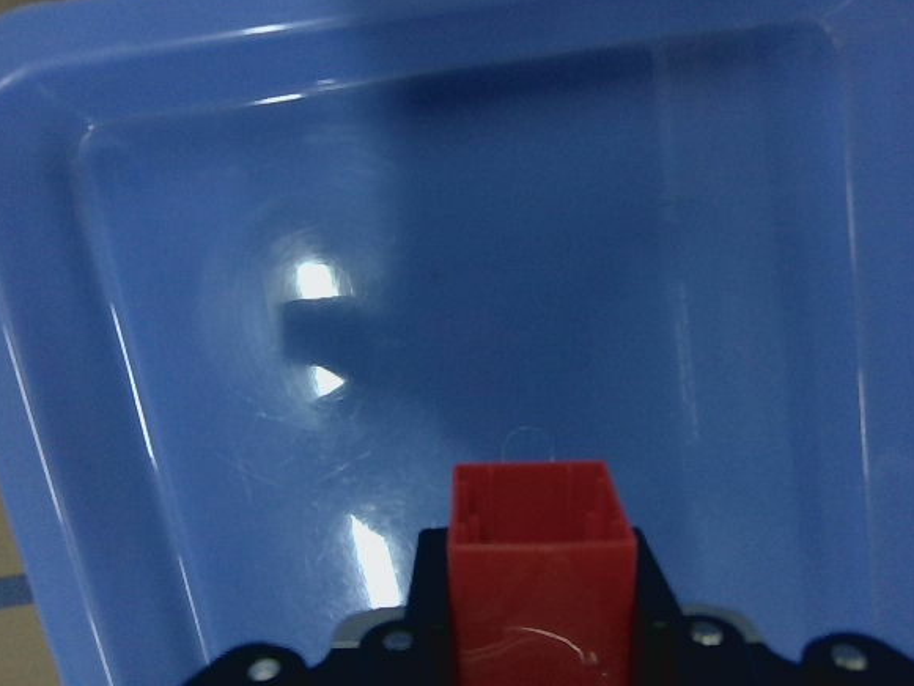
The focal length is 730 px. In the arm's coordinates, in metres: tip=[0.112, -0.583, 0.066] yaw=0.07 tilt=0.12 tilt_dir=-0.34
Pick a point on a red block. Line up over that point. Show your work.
Red block: at (543, 568)
Going straight down, the gripper lands at: (489, 459)
Gap right in the image ≈ -0.004 m
Gap up in the image ≈ 0.019 m (measured parallel to the ground, though from here the point appears below the landing spot)
Image right, in the arm's axes = (cos(yaw), sin(yaw)) = (cos(0.07), sin(0.07)) = (0.998, 0.070)
Image up, in the arm's axes = (-sin(yaw), cos(yaw)) = (-0.070, 0.998)
Move = gap right × image right + gap up × image up = -0.004 × (0.998, 0.070) + 0.019 × (-0.070, 0.998) = (-0.005, 0.019) m
New position = tip + move = (0.112, -0.583) + (-0.005, 0.019) = (0.107, -0.564) m
Distance to move = √((-0.005)² + 0.019²) = 0.01965 m
Lined up already (within 0.02 m)? 0.01965 < 0.02, so yes
